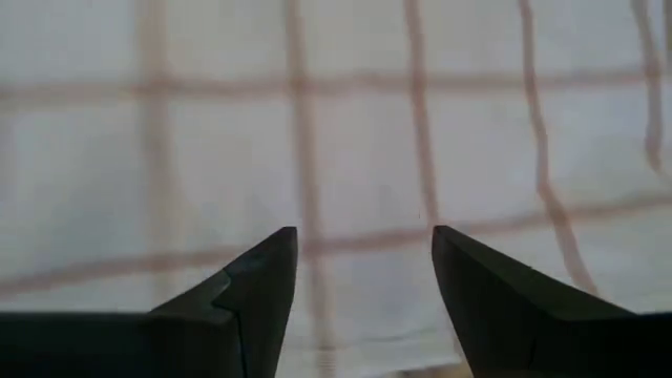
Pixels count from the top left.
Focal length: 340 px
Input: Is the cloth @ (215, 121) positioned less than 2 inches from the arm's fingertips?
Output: No.
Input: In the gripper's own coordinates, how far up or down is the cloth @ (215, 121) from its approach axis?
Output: 1.2 inches up.
